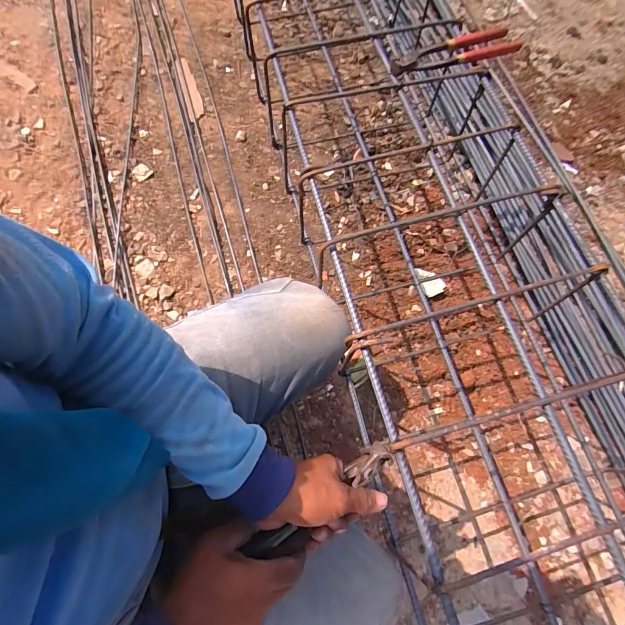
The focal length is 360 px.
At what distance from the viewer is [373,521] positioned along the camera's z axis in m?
0.71

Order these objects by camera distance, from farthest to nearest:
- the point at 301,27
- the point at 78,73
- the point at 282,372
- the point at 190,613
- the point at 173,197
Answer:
the point at 301,27
the point at 78,73
the point at 173,197
the point at 282,372
the point at 190,613

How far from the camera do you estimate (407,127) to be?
3.289 ft

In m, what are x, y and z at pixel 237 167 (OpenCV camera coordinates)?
(-0.193, -0.375, 0.935)

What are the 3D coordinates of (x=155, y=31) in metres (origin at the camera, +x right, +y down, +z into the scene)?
(-0.463, -0.828, 1.069)

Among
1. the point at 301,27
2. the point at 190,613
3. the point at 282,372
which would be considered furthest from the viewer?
the point at 301,27

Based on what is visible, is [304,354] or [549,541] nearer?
[304,354]

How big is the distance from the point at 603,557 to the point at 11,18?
6.580 feet

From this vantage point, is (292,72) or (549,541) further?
(292,72)

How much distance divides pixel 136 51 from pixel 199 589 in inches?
50.29

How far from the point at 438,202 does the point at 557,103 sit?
537 mm

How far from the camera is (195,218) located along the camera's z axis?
0.89 meters

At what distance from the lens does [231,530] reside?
349 millimetres

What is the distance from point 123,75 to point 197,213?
50.0 cm

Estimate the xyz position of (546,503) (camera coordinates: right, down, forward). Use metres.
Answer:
(0.460, 0.375, 0.711)

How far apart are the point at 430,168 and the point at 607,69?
0.76m

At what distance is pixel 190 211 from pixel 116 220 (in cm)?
17.6

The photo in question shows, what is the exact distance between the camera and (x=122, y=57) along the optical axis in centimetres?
103.2

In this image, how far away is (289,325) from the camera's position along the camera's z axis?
497mm

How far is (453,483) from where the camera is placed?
721 mm

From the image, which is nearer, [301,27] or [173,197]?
[173,197]

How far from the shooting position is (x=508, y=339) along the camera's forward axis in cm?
81.4

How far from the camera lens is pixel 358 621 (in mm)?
425
